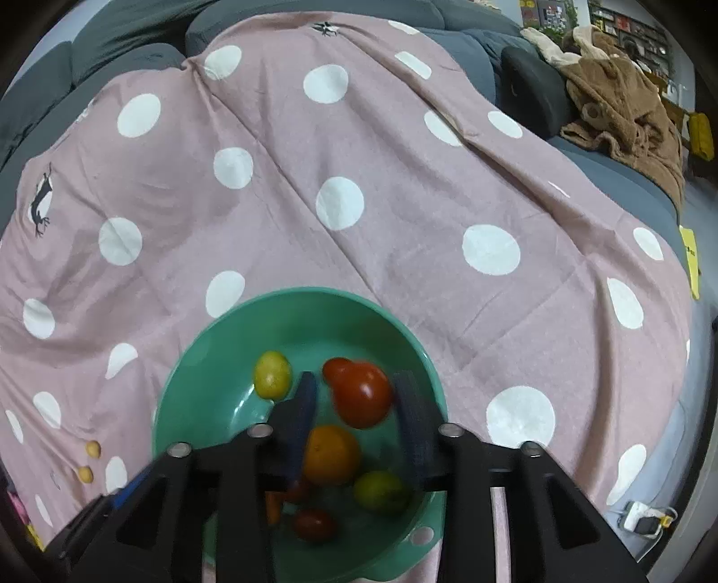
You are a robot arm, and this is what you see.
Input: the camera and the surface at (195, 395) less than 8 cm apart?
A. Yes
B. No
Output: B
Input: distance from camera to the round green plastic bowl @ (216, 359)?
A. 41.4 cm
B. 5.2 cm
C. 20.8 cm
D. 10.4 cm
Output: C
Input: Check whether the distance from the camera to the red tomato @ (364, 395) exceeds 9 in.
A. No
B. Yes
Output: A
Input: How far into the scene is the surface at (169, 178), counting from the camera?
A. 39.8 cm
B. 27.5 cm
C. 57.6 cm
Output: B
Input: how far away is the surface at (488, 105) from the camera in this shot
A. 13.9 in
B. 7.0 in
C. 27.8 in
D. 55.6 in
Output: A
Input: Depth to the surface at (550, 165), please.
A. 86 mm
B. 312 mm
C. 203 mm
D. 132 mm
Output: B
